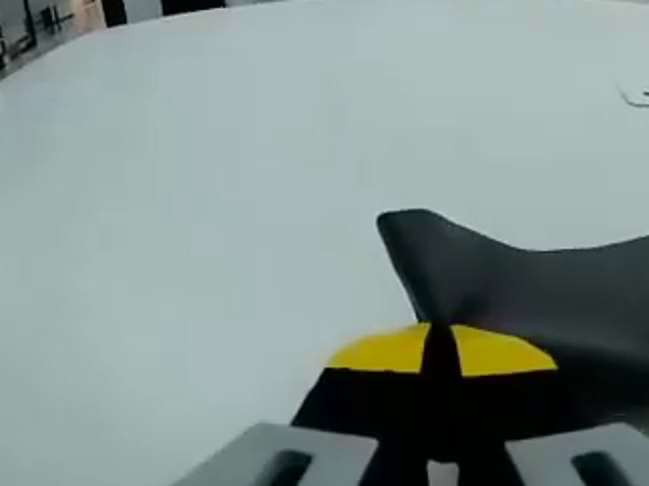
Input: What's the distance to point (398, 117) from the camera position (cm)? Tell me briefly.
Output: From the viewpoint of this photo, point (398, 117) is 41.0 centimeters away.
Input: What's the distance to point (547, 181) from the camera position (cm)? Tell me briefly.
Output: From the viewpoint of this photo, point (547, 181) is 29.2 centimeters away.
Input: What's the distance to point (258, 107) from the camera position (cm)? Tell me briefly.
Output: From the viewpoint of this photo, point (258, 107) is 48.8 centimeters away.
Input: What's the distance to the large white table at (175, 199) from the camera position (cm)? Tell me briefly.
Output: From the viewpoint of this photo, the large white table at (175, 199) is 36.6 centimeters away.
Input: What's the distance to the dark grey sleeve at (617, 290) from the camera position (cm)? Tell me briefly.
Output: From the viewpoint of this photo, the dark grey sleeve at (617, 290) is 18.0 centimeters away.
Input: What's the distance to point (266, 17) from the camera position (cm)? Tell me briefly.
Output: From the viewpoint of this photo, point (266, 17) is 88.0 centimeters away.
